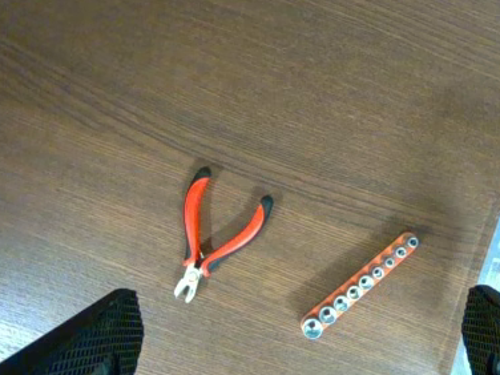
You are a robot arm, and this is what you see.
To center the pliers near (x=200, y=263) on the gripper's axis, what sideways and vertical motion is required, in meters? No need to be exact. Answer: To center the pliers near (x=200, y=263) on the tool axis, the gripper moves 0.09 meters to the left and 0.16 meters down.
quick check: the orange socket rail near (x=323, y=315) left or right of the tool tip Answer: Right, that's it.
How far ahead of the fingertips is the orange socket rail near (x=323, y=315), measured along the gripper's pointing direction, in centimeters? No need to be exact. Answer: 19 centimeters from the fingertips.
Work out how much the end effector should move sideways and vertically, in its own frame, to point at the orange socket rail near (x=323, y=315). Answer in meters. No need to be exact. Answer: Shift 0.02 meters to the right and 0.20 meters down.
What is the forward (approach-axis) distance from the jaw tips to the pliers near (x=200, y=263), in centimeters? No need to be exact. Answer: 21 centimeters in the pointing direction.
